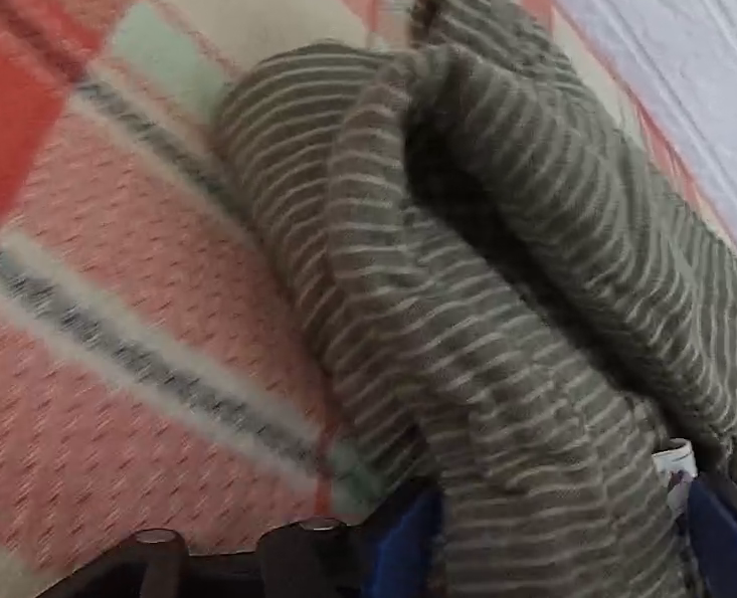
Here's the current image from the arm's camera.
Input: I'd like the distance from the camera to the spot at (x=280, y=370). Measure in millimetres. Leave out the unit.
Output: 157
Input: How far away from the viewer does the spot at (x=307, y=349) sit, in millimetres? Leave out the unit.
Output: 165
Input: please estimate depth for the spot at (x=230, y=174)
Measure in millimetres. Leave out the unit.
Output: 172
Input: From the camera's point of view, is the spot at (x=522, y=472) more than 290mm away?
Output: No.
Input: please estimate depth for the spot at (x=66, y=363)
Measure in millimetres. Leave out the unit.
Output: 119
